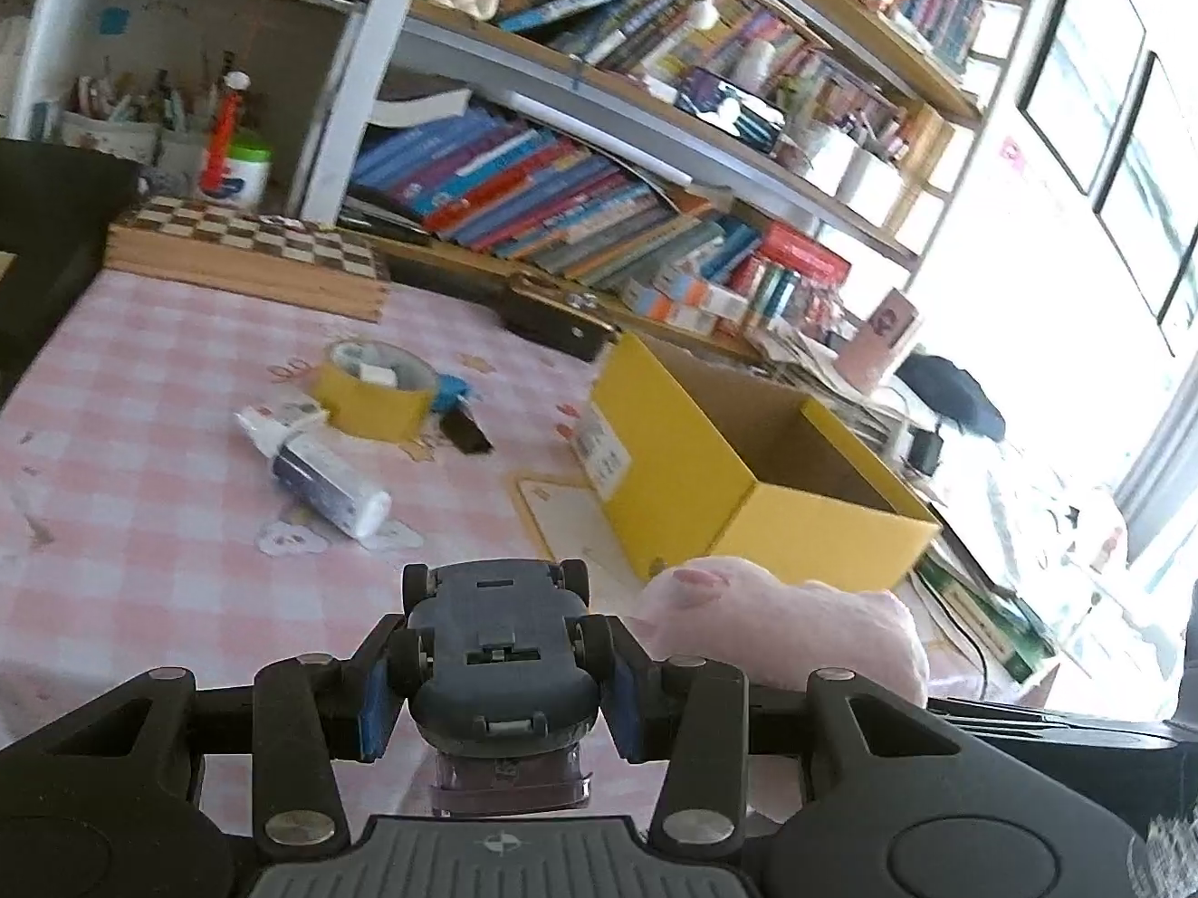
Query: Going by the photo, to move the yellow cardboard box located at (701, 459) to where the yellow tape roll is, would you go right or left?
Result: left
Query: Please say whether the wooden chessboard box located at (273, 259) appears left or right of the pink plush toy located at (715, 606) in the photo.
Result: left
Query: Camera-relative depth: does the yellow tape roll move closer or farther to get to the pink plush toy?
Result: closer
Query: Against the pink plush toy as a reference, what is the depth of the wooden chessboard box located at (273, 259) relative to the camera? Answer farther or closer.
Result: farther
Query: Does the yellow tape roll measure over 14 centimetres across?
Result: No
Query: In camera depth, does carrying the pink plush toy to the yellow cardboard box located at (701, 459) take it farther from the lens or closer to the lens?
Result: farther
